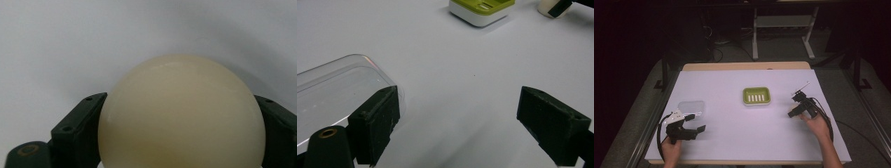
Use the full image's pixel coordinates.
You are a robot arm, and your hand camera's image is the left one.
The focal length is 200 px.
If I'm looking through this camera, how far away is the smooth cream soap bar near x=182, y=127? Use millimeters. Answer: Maybe 69 millimeters.
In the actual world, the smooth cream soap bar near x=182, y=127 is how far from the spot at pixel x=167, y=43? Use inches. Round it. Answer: Straight line: 2 inches.
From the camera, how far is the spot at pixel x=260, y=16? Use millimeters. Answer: The depth is 101 millimeters.
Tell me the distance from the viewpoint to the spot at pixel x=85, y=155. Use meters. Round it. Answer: Roughly 0.07 meters from the viewpoint.
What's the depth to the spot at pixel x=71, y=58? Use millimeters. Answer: Depth: 111 millimeters.
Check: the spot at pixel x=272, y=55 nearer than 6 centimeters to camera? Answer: no
